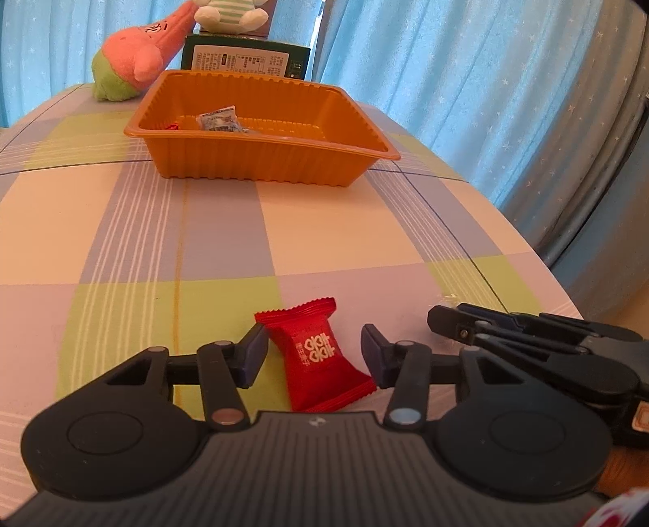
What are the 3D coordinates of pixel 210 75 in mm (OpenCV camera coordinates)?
(-148, -254, 350)

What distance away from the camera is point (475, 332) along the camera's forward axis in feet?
0.505

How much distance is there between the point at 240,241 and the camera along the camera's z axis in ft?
0.786

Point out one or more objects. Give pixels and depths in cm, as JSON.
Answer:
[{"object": "blue-white packet", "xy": [219, 120], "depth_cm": 29.3}, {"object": "orange tray", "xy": [259, 161], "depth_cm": 28.3}, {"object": "pink plush", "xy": [137, 61], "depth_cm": 35.2}, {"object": "red snack packet", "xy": [320, 355], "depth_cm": 15.3}]

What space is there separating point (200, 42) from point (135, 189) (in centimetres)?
27.7

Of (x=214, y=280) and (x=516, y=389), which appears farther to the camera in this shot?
(x=214, y=280)

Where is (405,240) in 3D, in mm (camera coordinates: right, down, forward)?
(92, -17, 302)

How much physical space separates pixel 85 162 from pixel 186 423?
345 mm

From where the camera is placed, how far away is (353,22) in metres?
0.633

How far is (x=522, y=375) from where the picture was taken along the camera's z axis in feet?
0.220

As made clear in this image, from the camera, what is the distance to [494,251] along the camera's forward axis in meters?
0.338

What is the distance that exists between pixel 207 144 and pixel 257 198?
72 mm

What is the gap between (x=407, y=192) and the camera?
1.261 feet

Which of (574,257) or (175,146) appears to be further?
(574,257)

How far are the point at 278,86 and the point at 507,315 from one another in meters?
0.405

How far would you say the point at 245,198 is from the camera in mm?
283

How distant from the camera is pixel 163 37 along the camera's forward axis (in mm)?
392

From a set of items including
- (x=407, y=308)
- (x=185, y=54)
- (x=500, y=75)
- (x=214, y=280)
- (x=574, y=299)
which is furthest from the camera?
(x=574, y=299)
